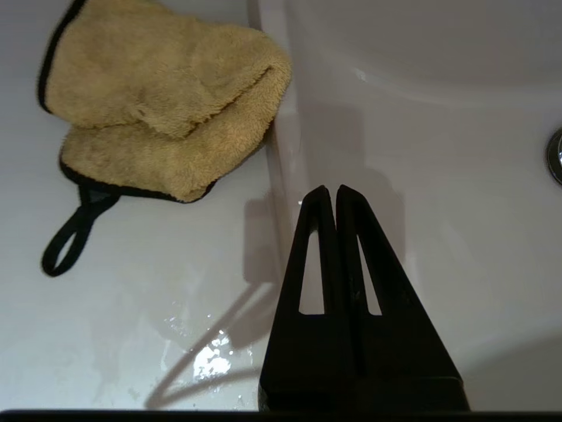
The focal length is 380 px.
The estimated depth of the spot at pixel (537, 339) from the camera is 30.2 cm.
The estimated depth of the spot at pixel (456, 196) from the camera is 33.5 cm.
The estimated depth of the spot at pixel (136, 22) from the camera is 24.8 cm.
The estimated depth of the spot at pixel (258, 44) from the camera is 21.5 cm.
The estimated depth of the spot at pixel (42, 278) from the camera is 25.9 cm.
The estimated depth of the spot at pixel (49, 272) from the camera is 25.7 cm.
